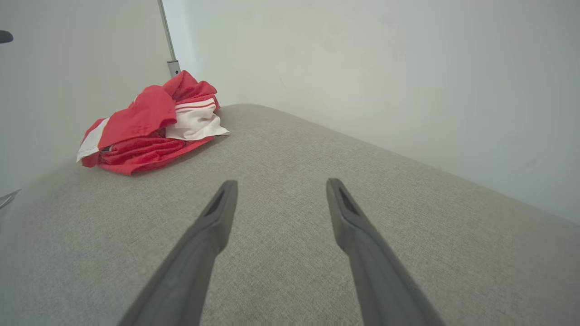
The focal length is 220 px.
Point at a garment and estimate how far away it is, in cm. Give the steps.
Pixel: (125, 145)
Opposite edges: (82, 163), (214, 96)
Size in the image = √((214 − 82)² + (163 − 96)²) = 148 px
Actual size ≈ 21.6 cm
Distance from the camera = focal length × actual size ÷ size in the image = 220 × 21.6 ÷ 148 = 32.1 cm
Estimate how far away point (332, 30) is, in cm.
49.8
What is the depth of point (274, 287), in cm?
16.9
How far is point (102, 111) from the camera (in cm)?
79.5
